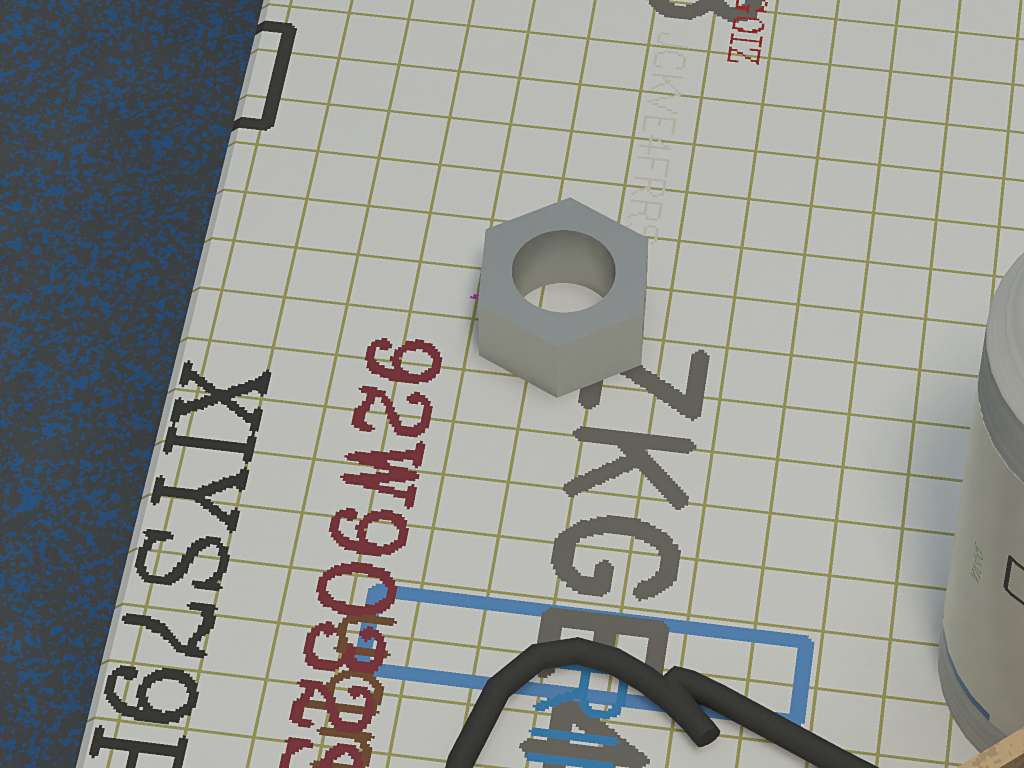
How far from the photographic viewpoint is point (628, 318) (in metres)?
0.937

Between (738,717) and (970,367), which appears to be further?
(970,367)

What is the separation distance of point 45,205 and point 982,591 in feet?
4.206

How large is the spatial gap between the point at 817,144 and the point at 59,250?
111.0 cm

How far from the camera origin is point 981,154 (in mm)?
992

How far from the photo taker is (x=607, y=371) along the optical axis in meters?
0.949

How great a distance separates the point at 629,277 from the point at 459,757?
0.421 ft

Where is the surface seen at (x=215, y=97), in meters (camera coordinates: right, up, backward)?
(-0.156, 0.150, -2.120)

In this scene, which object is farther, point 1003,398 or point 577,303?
point 577,303

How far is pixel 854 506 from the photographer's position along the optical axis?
93.0cm

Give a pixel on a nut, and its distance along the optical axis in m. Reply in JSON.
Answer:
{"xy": [570, 258], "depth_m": 0.961}

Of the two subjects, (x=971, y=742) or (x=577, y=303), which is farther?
(x=577, y=303)

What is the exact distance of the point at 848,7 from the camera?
1.020 metres

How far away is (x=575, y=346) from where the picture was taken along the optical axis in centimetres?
93.5

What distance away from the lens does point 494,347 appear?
37.36 inches

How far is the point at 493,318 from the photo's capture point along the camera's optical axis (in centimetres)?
94.0

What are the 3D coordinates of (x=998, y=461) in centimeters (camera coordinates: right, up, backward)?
(9.8, -1.6, -81.3)

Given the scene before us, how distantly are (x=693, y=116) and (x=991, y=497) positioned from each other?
20.3 cm
